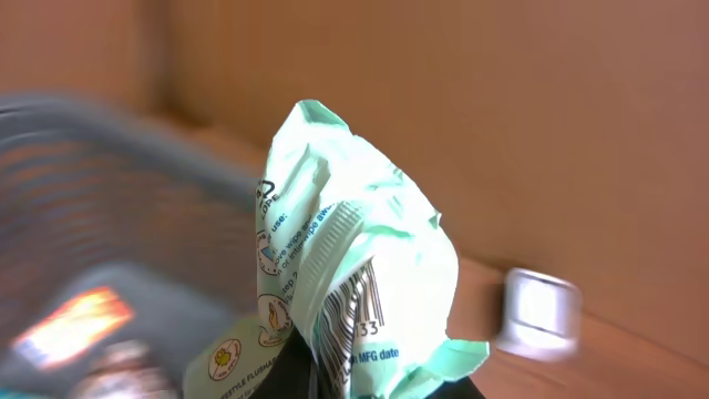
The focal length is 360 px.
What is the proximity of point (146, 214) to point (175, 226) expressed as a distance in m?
0.03

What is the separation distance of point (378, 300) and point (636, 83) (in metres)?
0.47

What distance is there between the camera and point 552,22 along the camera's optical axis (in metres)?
0.38

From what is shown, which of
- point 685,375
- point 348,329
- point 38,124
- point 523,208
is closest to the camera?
point 348,329

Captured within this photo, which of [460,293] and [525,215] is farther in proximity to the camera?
[460,293]

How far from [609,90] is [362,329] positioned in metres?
0.47

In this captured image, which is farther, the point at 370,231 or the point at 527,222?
the point at 527,222

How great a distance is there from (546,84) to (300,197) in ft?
1.44

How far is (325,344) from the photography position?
2.82 inches

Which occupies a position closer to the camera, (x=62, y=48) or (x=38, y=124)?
(x=38, y=124)

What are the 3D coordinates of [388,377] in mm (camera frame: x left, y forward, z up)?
(-6, 67, -33)

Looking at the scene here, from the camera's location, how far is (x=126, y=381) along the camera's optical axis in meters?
0.38

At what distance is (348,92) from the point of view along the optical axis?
1.720 feet

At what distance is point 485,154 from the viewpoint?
1.707 feet

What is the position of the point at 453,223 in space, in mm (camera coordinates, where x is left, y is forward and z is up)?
(-175, 647, -41)

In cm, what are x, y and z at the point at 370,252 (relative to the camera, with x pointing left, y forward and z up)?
(-0.3, 7.0, -1.0)

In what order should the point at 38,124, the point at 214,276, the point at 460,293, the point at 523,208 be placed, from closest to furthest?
the point at 38,124 < the point at 214,276 < the point at 523,208 < the point at 460,293

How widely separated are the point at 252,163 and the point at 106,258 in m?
0.29

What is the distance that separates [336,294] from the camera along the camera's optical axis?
0.07 meters

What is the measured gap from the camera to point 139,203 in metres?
0.35

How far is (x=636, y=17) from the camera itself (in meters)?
0.35

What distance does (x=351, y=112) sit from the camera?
0.55 metres

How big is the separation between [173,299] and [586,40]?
0.57 meters
